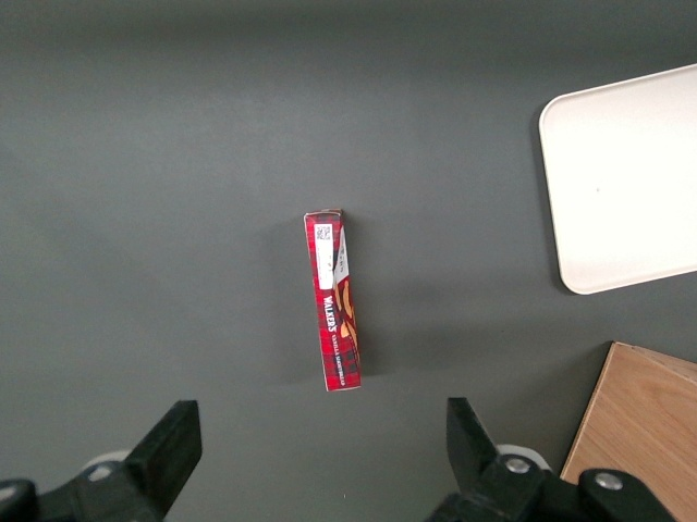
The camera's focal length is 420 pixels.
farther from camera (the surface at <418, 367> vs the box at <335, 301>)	surface at <418, 367>
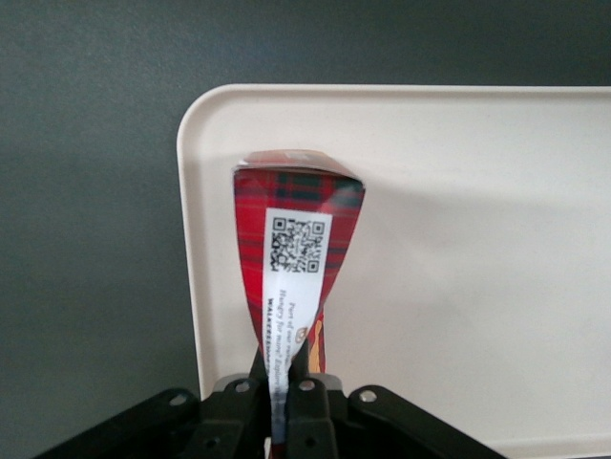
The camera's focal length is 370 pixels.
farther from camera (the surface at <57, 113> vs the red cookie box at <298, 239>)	surface at <57, 113>
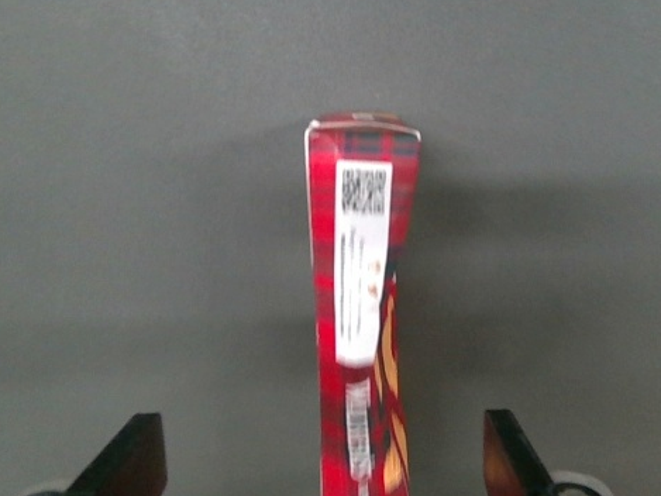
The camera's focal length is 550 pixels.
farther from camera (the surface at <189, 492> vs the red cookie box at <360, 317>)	surface at <189, 492>
